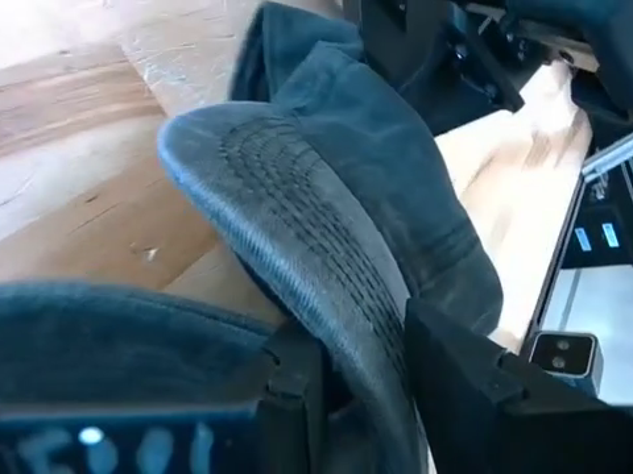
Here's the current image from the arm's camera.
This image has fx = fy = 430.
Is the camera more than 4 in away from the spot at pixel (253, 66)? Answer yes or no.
yes
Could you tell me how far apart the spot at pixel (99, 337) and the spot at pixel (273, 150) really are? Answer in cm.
Close to 6.8 cm.
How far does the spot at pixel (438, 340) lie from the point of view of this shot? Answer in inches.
Its depth is about 3.2 in.
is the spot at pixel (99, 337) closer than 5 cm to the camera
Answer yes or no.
no
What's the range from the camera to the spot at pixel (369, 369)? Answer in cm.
The depth is 8.6 cm.
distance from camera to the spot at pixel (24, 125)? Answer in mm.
Roughly 131 mm from the viewpoint.
